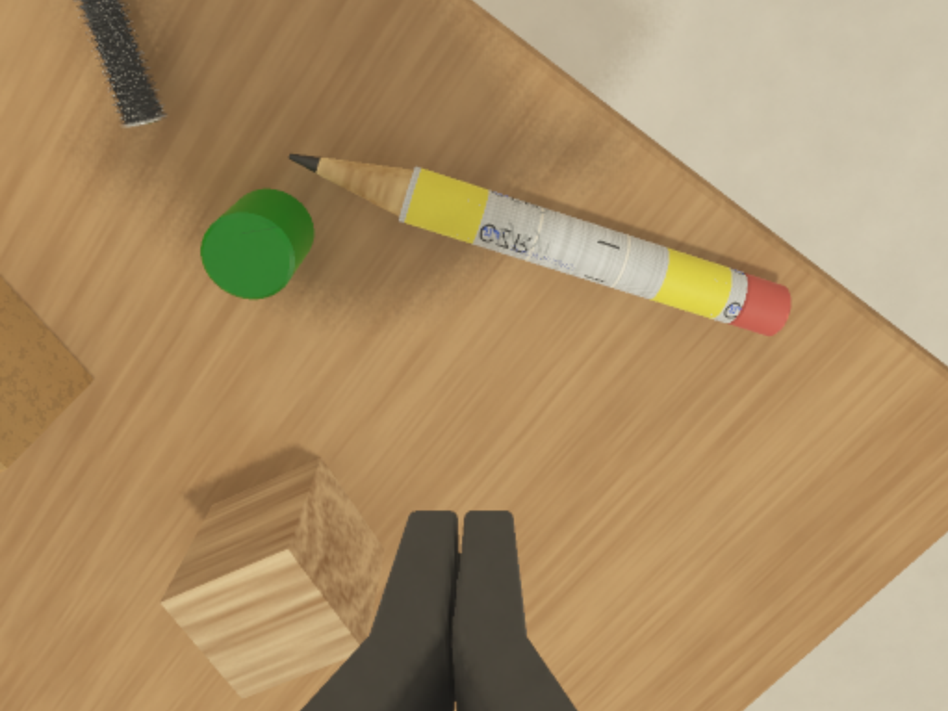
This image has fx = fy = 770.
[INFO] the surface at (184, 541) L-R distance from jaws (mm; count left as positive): +102
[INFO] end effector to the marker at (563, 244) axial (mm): 99
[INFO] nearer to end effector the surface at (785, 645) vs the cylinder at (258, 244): cylinder at (258, 244)
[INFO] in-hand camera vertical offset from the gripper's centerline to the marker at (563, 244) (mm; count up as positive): +15
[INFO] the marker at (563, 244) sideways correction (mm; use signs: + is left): -19
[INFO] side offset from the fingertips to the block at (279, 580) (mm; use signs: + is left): +57
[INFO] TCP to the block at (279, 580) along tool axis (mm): 70
